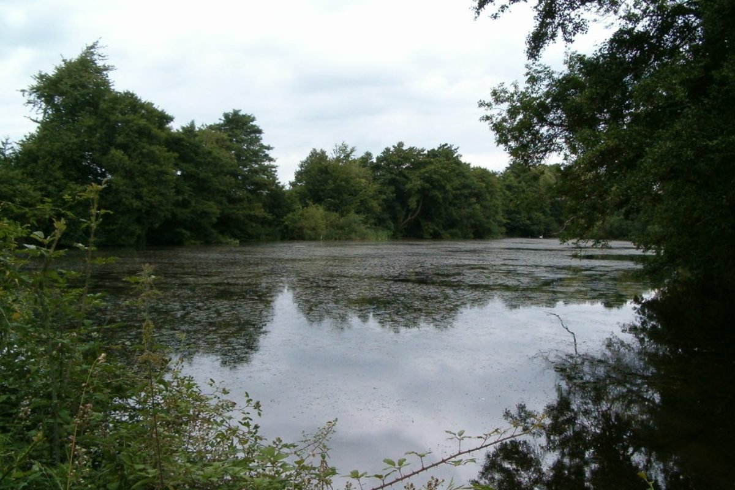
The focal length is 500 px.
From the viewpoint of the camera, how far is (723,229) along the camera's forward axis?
20.3ft

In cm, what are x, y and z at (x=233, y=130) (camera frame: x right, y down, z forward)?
(-1060, -910, 3959)

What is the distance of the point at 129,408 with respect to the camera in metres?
2.40

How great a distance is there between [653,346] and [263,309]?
5.47 metres

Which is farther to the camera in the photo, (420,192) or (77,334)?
(420,192)

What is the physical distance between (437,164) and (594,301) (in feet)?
130

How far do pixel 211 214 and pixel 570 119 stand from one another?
25890mm

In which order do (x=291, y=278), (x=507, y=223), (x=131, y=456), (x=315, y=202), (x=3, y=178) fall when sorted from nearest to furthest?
(x=131, y=456), (x=291, y=278), (x=3, y=178), (x=315, y=202), (x=507, y=223)

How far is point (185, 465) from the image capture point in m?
1.96

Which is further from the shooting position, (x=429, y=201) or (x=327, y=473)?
(x=429, y=201)

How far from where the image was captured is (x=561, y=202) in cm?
879

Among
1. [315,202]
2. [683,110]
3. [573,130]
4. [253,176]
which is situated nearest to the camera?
[683,110]

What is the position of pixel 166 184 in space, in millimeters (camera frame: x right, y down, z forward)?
(-10119, -3065, 25141)

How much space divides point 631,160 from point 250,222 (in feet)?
103

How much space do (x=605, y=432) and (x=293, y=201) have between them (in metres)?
37.4

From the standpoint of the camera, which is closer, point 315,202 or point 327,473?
point 327,473

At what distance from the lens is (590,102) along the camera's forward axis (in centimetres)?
675

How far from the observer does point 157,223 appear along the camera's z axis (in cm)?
2505

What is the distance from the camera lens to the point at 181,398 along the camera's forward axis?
2.83 metres

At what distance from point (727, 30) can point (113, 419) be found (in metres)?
6.53

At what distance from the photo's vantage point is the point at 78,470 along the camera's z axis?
5.71 feet

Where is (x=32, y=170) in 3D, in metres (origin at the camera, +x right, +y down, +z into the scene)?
(-14.22, -3.16, 21.23)

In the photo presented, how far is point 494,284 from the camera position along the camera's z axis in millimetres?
11367
